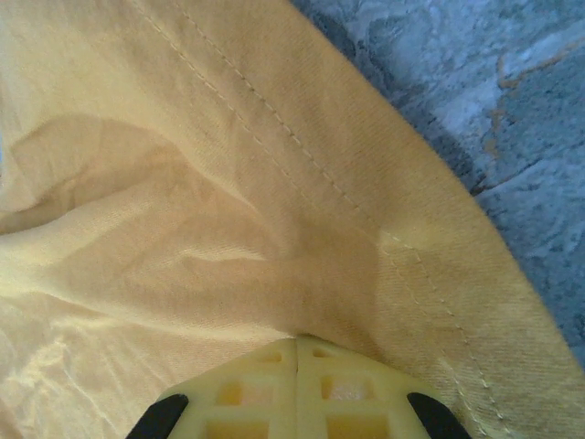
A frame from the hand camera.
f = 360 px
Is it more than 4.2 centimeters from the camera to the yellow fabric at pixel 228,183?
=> Yep.
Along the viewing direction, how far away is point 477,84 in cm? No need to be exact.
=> 6
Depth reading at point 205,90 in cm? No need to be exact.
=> 8
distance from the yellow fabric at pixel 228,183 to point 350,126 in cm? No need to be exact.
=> 3
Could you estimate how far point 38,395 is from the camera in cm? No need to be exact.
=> 19
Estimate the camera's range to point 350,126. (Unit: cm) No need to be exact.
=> 7
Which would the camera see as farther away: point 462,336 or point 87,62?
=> point 87,62
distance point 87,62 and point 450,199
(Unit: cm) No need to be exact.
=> 11
